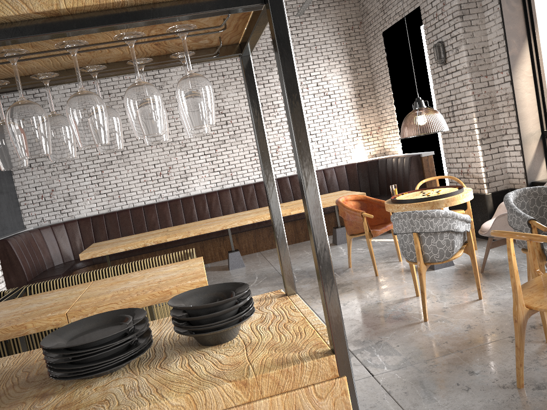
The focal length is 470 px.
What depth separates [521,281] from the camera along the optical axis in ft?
14.2

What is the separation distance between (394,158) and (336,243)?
1869 millimetres

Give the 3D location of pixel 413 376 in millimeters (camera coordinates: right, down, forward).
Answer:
(902, 1167, 3047)

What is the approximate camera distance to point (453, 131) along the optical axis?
20.7 ft

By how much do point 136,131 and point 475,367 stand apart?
2725mm

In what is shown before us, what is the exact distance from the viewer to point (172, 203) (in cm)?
827

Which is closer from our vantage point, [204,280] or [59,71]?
[59,71]

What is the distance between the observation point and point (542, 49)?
5385mm

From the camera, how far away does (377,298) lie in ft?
15.2

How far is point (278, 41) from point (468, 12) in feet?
18.0

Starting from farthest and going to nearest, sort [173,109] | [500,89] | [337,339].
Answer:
[173,109]
[500,89]
[337,339]

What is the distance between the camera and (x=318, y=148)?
9180 millimetres

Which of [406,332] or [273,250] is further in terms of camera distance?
[273,250]

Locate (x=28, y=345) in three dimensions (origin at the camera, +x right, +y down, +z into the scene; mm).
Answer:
(-2278, 1399, 4404)

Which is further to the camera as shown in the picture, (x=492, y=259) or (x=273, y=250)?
(x=273, y=250)

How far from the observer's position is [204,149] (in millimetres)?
8781

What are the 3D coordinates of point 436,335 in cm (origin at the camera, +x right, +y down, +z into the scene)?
(123, 106, 357)

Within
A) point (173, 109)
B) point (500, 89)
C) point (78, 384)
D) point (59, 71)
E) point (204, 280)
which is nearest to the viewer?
point (78, 384)

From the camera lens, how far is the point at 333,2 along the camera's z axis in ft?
29.8

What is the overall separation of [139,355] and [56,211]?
25.6 feet

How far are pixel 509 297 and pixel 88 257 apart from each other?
5.09 m

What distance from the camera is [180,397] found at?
114 cm

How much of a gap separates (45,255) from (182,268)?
4.34 meters
